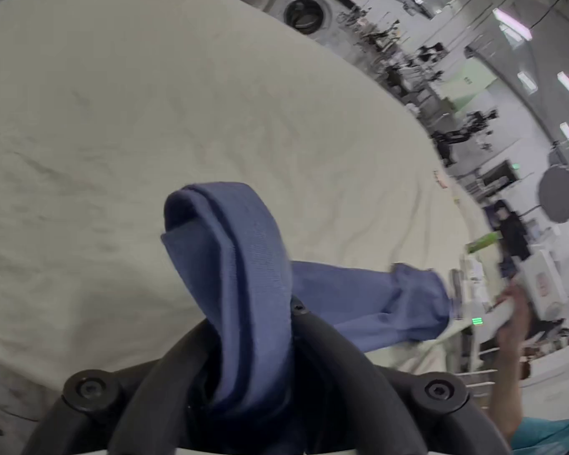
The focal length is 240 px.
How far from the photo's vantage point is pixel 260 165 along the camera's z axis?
1.128 feet

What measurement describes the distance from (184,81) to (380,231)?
0.470m

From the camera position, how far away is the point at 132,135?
23.3 centimetres

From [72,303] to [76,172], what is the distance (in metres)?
0.136

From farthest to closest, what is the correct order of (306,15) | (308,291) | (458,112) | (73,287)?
1. (458,112)
2. (306,15)
3. (308,291)
4. (73,287)

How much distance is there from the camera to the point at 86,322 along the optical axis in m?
0.151

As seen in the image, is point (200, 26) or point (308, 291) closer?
point (308, 291)

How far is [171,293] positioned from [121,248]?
0.066 m

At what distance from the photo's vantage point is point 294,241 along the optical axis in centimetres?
32.8

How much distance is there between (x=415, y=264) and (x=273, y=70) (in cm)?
58.3

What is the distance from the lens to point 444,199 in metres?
0.887

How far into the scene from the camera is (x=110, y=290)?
17.5 centimetres

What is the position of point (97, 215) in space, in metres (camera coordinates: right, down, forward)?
(-0.184, -0.005, 0.186)

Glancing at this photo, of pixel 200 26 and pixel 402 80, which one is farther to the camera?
pixel 402 80

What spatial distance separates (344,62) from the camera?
888 mm

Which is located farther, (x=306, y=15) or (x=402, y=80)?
(x=402, y=80)

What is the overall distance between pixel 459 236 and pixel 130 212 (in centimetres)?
111.5

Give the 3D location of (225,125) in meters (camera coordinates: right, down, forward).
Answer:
(-0.090, -0.154, 0.330)

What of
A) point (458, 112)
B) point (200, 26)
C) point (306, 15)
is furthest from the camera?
point (458, 112)

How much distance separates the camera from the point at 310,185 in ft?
1.289

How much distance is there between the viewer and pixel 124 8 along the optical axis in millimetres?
283

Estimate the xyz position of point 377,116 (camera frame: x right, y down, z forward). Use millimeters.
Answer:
(353, -399, 766)

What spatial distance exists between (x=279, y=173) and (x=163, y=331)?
0.270m
